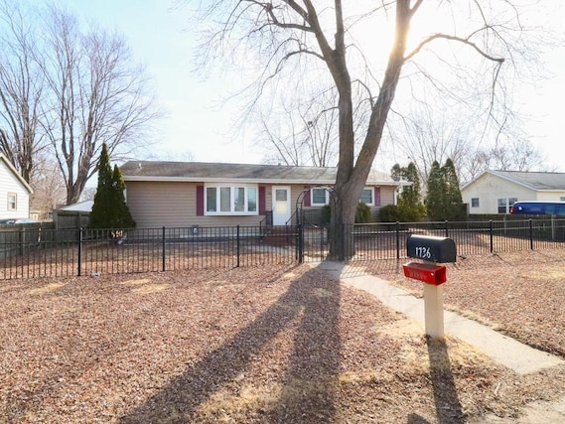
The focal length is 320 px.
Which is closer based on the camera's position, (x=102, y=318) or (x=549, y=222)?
(x=102, y=318)

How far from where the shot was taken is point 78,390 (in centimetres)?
259

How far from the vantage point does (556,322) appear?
425 cm

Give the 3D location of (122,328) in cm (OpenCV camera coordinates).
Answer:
(-199, 145, 397)

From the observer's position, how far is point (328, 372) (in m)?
2.94

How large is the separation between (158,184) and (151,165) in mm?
2144

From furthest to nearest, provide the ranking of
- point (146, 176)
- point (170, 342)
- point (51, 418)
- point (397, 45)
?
point (146, 176) → point (397, 45) → point (170, 342) → point (51, 418)

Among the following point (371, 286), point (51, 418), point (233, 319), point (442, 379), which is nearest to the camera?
point (51, 418)

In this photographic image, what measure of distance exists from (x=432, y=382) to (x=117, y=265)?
7.51 meters

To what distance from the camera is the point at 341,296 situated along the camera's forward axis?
18.4 feet

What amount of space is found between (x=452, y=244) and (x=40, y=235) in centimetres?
1356

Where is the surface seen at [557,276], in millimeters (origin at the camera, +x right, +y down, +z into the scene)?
(5869, 1381, 6972)

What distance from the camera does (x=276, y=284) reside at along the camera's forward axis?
6.44m

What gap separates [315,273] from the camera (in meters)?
7.58

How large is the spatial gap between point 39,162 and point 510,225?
1295 inches

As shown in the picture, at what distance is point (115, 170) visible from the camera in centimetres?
1355

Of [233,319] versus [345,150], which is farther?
[345,150]

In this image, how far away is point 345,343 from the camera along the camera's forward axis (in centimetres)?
359

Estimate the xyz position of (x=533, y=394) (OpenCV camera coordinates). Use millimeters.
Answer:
(2063, 1502, 2680)

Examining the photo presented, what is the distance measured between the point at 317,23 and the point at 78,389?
36.2 ft

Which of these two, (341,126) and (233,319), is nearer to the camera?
(233,319)

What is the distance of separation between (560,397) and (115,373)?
374 centimetres

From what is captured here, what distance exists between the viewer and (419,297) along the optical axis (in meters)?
5.54
